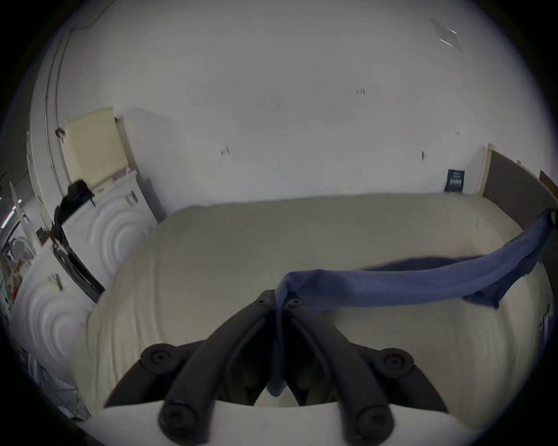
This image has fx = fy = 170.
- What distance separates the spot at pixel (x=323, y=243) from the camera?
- ~47.1 cm.
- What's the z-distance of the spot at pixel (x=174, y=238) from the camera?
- ~63.7 cm.
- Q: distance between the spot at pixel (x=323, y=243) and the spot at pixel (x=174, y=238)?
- ~61.6 cm.
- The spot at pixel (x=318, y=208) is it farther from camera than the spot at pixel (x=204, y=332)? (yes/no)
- Yes.
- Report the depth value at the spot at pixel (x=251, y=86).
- ~52.6 cm.
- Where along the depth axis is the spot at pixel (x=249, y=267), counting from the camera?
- ~44.1 cm.
